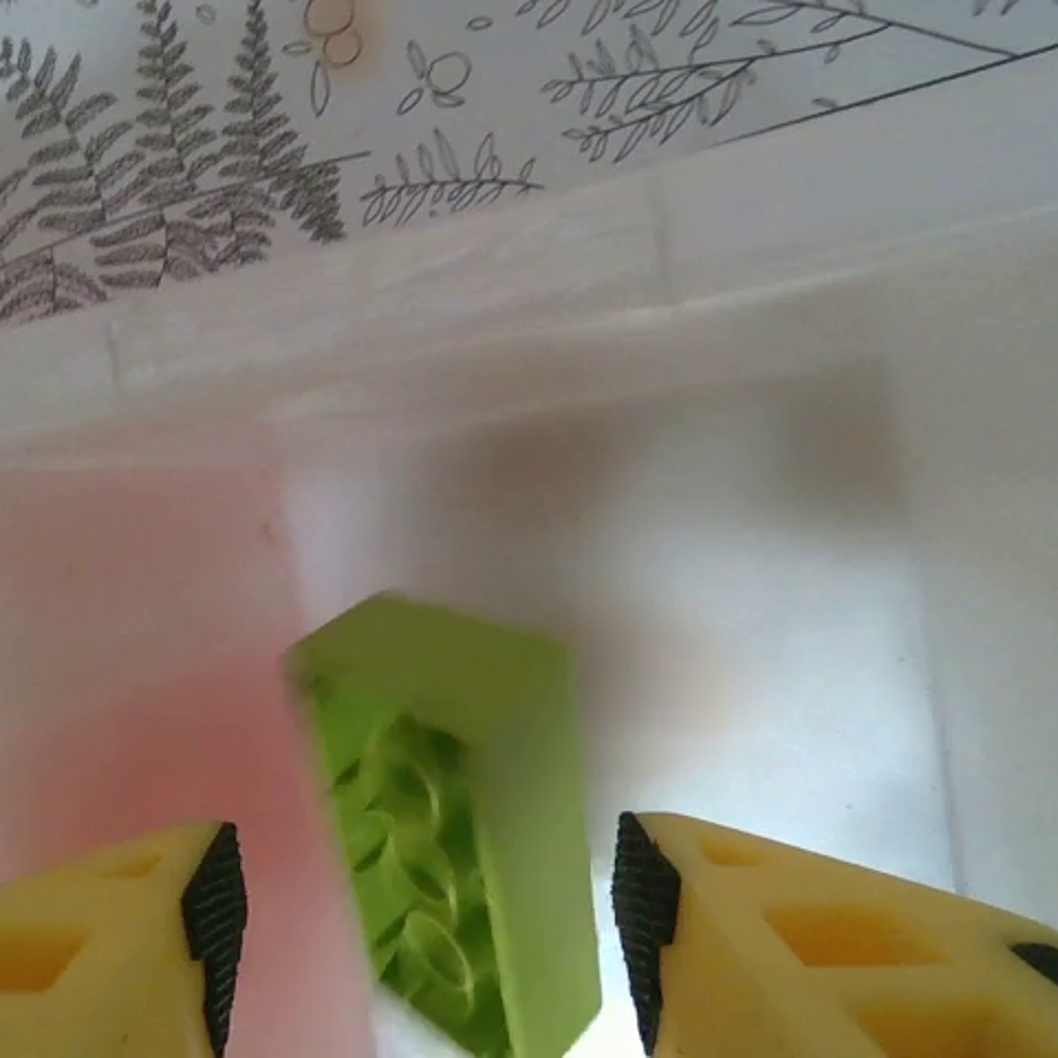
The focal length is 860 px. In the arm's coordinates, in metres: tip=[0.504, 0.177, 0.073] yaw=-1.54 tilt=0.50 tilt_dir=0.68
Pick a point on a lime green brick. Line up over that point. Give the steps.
Lime green brick: at (444, 726)
Where the gripper would land: (452, 825)
Offset right in the picture ≈ 0.000 m
Offset up in the picture ≈ 0.013 m
Picture right, in the arm's axes = (cos(yaw), sin(yaw)) = (cos(-1.54), sin(-1.54)) = (0.031, -1.000)
Picture up, in the arm's axes = (-sin(yaw), cos(yaw)) = (1.000, 0.031)
Move = offset right · picture right + offset up · picture up = 0.000 · (0.031, -1.000) + 0.013 · (1.000, 0.031) = (0.013, 0.000) m
Target = tip + move = (0.504, 0.177) + (0.013, 0.000) = (0.517, 0.177) m
Distance to move = √(0.013² + 0.000²) = 0.013 m
Lined up before moving (within 0.02 m)? 0.013 < 0.02, so yes
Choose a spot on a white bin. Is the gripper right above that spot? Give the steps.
White bin: at (748, 419)
Where the gripper would land: (452, 825)
Offset right in the picture ≈ 0.036 m
Offset up in the picture ≈ 0.049 m
Picture right, in the arm's axes = (cos(yaw), sin(yaw)) = (cos(-1.54), sin(-1.54)) = (0.031, -1.000)
Picture up, in the arm's axes = (-sin(yaw), cos(yaw)) = (1.000, 0.031)
Move = offset right · picture right + offset up · picture up = 0.036 · (0.031, -1.000) + 0.049 · (1.000, 0.031) = (0.050, -0.034) m
Target = tip + move = (0.504, 0.177) + (0.050, -0.034) = (0.554, 0.143) m
Distance to move = √(0.050² + (-0.034)²) = 0.060 m
Lined up (within 0.02 m)? 0.060 ≥ 0.02, so no
